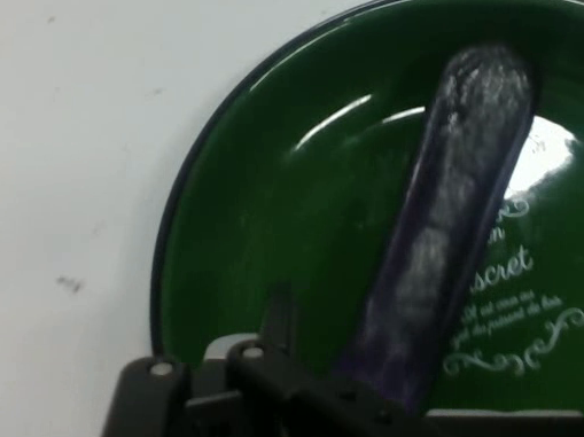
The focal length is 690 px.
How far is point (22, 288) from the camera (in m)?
0.28
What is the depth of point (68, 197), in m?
0.29
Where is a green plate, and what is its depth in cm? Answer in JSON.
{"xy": [249, 248], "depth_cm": 26.3}
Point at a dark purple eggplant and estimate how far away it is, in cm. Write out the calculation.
Location: (453, 201)
Edges: (401, 206), (485, 238)
Span in pixels = √((485 − 401)² + (238 − 206)²) = 90 px
True span ≈ 3.0 cm
Depth = focal length × true span ÷ span in pixels = 690 × 3.0 ÷ 90 = 23.0 cm
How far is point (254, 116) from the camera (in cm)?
26.3
